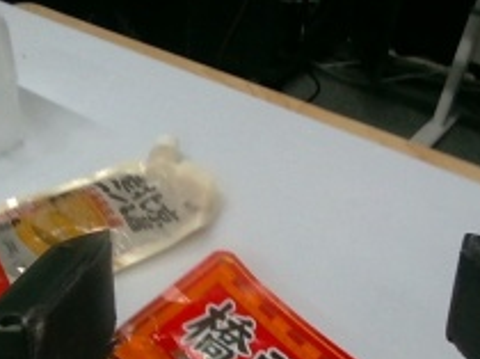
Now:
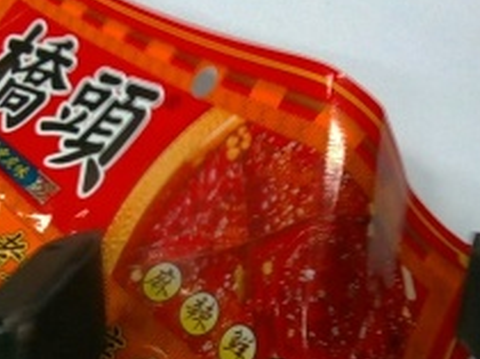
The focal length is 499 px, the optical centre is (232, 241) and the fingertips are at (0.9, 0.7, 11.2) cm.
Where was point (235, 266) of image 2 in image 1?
out of view
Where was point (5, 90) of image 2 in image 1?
[205, 340]
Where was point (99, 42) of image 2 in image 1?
[269, 328]
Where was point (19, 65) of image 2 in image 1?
[215, 326]
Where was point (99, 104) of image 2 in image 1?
out of view
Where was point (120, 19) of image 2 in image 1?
[285, 319]
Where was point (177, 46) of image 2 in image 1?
[323, 352]
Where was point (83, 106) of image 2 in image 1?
out of view
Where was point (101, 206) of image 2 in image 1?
out of view
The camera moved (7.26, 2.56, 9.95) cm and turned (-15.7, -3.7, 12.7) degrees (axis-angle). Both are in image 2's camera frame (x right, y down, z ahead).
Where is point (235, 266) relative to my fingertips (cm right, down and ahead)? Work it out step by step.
Same point in image 1: out of view, so can't triangulate
Depth ≈ 9.8 cm
Right of the camera = (x − centre x) × depth ÷ focal length = (235 − 232) × 9.8 ÷ 499 = 0.1 cm
Down from the camera = (y − centre y) × depth ÷ focal length = (266 − 241) × 9.8 ÷ 499 = 0.5 cm
Offset = (right, down, depth) − fingertips = (0.1, 0.5, 9.8) − (0.9, 0.7, 11.2) = (-0.8, -0.2, -1.4) cm
Between the fingers? yes
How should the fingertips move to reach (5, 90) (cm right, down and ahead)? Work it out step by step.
Same point in image 1: (205, 340)
Lens distortion: small
Corrected for the turn = (205, 340) rotated by (15.7, 3.7, -12.7) degrees = (244, 203)
Parallax in x = 244 − 5 = 239 px
Pixels from centre = 244 − 232 = 12 px
Depth = (focal length × move right − pixels from centre × move ahead) ÷ parallax = (499 × 7.26 − 12 × 9.95) ÷ 239 = (3622.74 − 119.4) ÷ 239 = 3503.34 ÷ 239 = 14.7 cm
Right of the camera = (x − centre x) × depth ÷ focal length = (5 − 232) × 14.7 ÷ 499 = -6.7 cm
Down from the camera = (y − centre y) × depth ÷ focal length = (90 − 241) × 14.7 ÷ 499 = -4.4 cm
Offset = (right, down, depth) − fingertips = (-6.7, -4.4, 14.7) − (0.9, 0.7, 11.2) = (-7.6, -5.1, 3.5) cm
Between the fingers? no
